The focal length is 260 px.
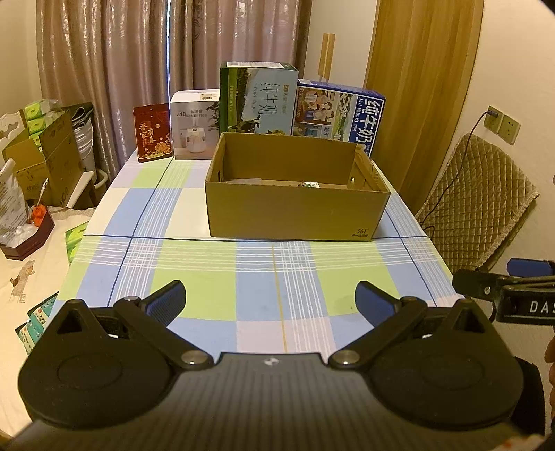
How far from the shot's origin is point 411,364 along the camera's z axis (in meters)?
0.05

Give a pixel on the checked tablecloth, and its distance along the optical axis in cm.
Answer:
(215, 278), 43.2 cm

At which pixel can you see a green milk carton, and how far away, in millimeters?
(258, 101), 633 millimeters

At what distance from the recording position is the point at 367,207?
462 millimetres

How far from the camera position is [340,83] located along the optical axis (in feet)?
3.01

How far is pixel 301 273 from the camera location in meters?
0.46

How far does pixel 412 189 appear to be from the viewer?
106.8cm

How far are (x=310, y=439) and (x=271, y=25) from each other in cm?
168.1

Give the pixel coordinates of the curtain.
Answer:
(132,69)

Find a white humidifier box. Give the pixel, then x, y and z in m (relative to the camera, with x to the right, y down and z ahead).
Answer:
(195,132), at (-0.208, -0.244, 0.665)

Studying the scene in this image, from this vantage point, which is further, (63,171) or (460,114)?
(63,171)

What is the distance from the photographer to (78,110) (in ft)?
3.65

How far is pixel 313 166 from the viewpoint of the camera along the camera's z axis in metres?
0.64

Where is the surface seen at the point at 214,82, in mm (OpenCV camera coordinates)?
(-343, -839, 1391)

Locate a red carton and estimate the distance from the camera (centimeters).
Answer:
(153, 134), 65.2 centimeters

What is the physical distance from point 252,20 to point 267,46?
0.20 metres

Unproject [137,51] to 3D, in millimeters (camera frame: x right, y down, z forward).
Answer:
(-800, -1018, 1158)

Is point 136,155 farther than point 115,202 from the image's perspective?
Yes

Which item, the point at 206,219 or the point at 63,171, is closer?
the point at 206,219

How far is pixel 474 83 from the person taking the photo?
70.2cm

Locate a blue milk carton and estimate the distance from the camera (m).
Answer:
(340,113), 0.706 m

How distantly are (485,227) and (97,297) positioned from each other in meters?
1.12

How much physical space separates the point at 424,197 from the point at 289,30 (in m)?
1.19
